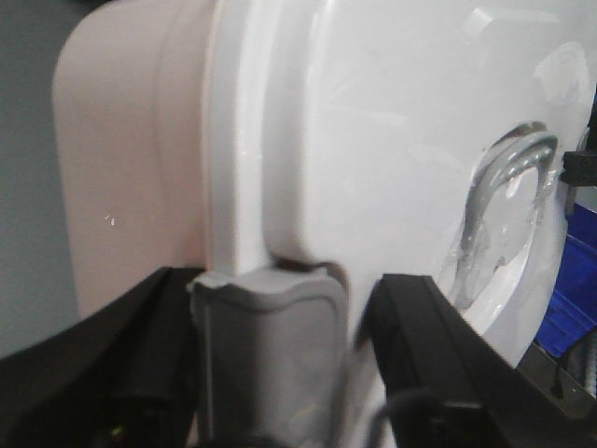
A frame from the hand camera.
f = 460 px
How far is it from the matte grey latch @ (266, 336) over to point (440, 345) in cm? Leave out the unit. 3.2
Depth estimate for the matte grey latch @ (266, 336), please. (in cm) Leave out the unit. 8.5
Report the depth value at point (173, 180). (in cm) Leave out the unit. 9.8
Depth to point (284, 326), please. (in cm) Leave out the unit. 8.6
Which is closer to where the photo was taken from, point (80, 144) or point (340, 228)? point (340, 228)
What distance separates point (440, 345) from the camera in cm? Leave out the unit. 8.4
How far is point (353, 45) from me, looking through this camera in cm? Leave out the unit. 8.8
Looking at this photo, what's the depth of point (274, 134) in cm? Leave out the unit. 8.5
